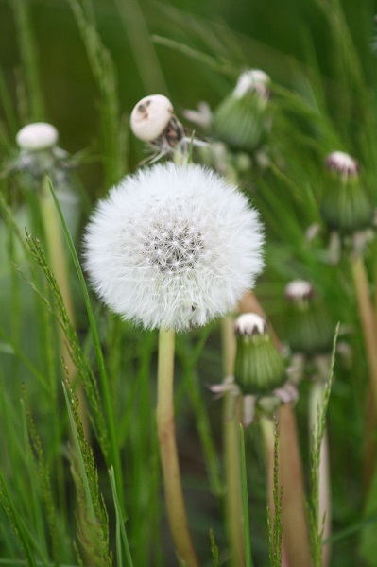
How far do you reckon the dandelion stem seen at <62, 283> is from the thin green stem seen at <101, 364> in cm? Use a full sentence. As the crow flies, the dandelion stem seen at <62, 283> to the thin green stem seen at <101, 364> is 9.3 cm.
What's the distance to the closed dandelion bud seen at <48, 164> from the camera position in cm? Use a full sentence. From the lens, the closed dandelion bud seen at <48, 164> is about 32.0 cm away.
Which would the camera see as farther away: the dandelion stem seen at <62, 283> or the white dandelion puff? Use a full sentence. Of the dandelion stem seen at <62, 283> and the white dandelion puff, the one farther from the camera is the dandelion stem.
